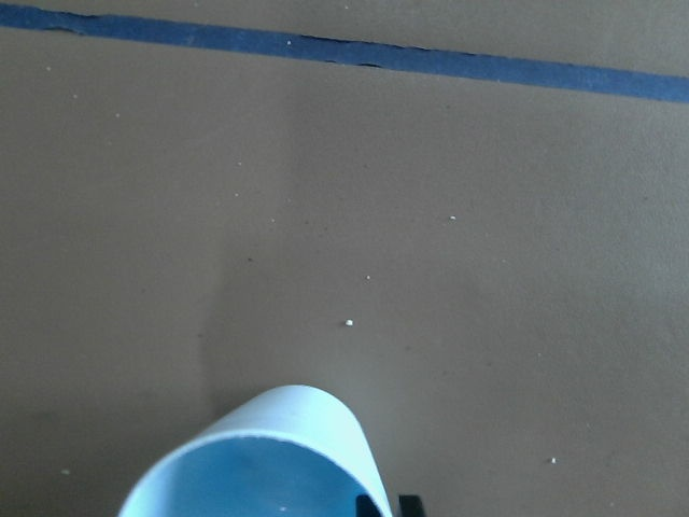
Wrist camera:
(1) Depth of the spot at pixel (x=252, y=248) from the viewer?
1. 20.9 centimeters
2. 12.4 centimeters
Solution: 1. 20.9 centimeters
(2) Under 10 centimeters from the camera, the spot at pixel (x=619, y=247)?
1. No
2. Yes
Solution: 1. No
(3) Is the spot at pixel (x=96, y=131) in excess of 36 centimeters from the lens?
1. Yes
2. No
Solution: 2. No
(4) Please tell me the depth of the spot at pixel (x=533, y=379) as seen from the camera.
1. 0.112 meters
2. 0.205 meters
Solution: 2. 0.205 meters
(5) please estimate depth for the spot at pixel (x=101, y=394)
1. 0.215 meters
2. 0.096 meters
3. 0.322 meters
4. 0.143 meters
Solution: 1. 0.215 meters
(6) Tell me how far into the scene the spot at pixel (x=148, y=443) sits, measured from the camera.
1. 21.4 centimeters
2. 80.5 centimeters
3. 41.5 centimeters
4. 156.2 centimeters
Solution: 1. 21.4 centimeters
